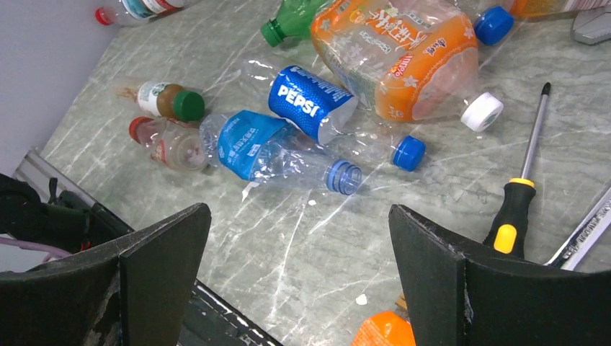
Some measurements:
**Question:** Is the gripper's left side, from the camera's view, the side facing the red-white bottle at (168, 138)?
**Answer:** Yes.

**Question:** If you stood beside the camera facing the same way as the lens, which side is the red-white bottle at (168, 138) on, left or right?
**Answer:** Left.

